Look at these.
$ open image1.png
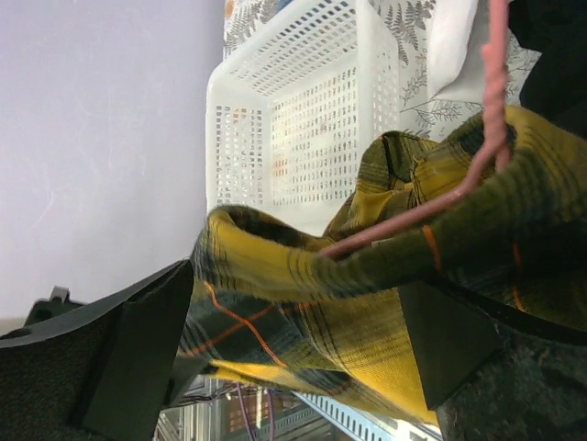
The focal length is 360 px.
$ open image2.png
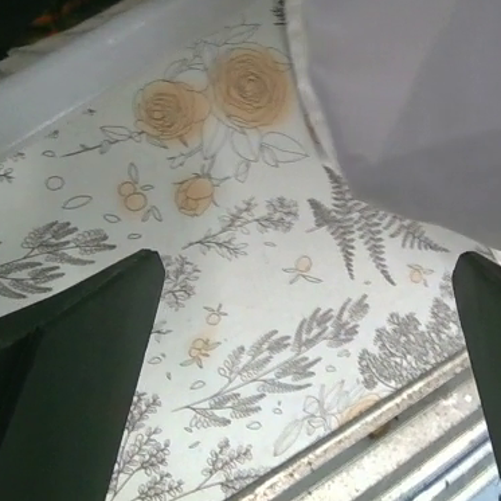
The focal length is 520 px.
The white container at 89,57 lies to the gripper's left.
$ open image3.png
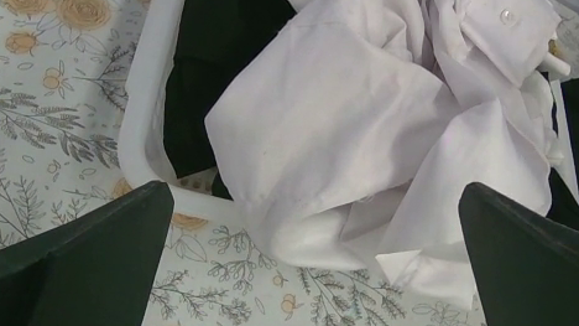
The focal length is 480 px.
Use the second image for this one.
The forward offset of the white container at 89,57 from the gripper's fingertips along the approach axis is 9.7 centimeters.
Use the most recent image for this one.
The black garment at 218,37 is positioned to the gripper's left.
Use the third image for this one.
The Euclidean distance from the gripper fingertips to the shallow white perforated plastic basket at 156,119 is 16.9 centimeters.
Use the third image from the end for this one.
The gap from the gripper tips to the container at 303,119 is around 44.7 centimeters.
